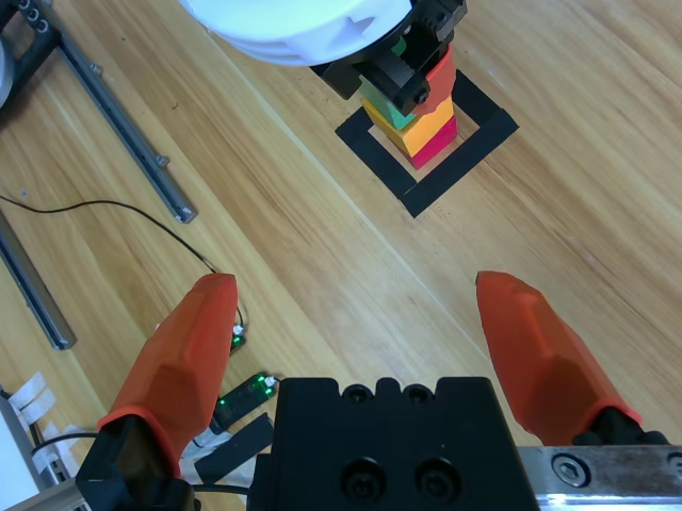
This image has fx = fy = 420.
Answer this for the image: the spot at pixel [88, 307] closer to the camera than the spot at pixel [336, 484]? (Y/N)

N.

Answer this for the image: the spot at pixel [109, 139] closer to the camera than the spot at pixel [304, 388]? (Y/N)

N.

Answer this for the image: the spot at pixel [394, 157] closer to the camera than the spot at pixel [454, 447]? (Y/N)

N.

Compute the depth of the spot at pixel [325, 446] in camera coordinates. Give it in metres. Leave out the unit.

0.072

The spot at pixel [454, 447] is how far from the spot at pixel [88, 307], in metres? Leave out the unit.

0.444

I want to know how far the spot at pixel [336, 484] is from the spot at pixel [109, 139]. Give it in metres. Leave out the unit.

0.458

